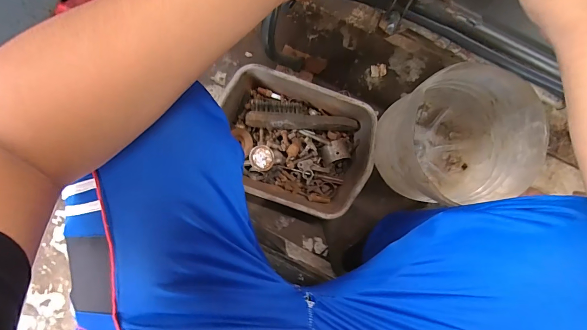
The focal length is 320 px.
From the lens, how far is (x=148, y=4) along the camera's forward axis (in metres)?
0.212

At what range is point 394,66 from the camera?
2.614 feet

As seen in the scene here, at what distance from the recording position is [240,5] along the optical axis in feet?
0.800

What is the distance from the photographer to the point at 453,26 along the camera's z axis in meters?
0.497

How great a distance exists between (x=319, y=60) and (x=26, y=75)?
0.673 metres

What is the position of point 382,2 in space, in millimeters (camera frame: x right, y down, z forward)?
(139, -253, 499)

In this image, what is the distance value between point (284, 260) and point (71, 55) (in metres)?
0.459

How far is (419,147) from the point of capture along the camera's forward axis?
771 millimetres

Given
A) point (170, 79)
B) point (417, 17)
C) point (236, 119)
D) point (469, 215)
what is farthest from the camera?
point (236, 119)

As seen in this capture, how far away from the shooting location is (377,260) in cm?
44.7

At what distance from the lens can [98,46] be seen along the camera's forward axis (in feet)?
0.660

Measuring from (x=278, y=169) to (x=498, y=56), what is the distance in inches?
18.41

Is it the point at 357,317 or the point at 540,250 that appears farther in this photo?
the point at 357,317

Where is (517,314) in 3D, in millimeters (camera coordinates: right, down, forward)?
(212, 141, 307)

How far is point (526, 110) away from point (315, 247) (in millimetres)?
517

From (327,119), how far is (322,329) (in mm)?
459

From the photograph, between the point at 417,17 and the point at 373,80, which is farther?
the point at 373,80

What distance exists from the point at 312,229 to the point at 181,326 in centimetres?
49.5

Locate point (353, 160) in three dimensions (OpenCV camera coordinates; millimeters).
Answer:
(138, -12, 743)

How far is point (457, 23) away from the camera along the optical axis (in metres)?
0.492

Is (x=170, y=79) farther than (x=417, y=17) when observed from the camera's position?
No

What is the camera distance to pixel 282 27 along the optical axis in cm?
79.0

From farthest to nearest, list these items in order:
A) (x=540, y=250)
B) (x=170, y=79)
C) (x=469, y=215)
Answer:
1. (x=469, y=215)
2. (x=540, y=250)
3. (x=170, y=79)
